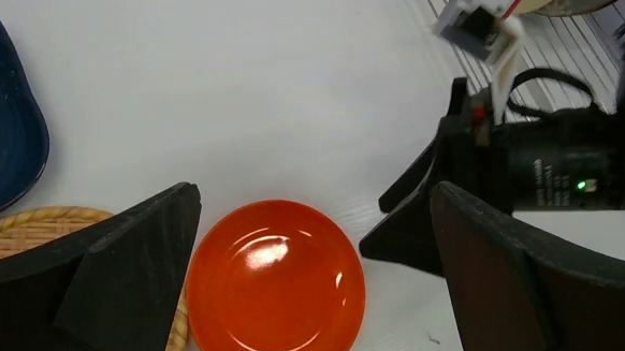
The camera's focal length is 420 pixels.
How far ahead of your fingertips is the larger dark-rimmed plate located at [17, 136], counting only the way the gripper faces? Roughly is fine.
0.12 m or so.
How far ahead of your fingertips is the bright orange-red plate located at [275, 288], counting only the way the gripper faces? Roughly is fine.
0.05 m or so.
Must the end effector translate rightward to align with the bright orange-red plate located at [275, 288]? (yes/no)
No
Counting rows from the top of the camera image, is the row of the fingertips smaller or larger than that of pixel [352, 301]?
The row number is smaller for the fingertips.
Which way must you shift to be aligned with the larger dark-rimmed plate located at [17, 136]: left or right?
Looks like left.
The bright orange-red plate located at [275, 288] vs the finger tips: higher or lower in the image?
In the image, the bright orange-red plate located at [275, 288] appears lower than the finger tips.
